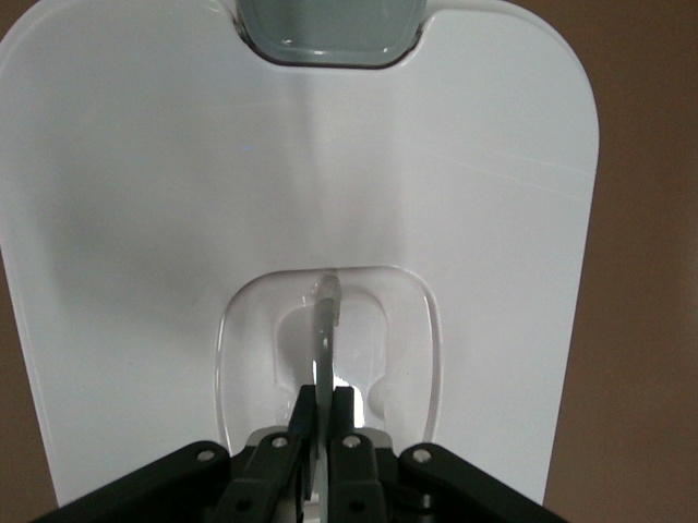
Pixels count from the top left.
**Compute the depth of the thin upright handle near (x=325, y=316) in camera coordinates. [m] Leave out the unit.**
0.181

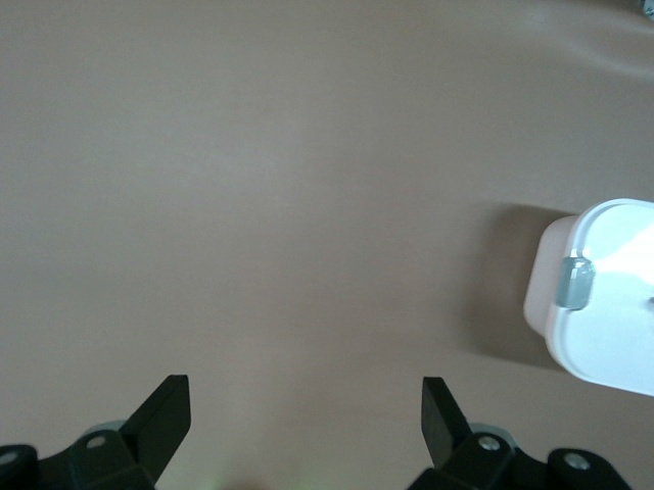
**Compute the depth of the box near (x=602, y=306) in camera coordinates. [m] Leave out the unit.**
0.500

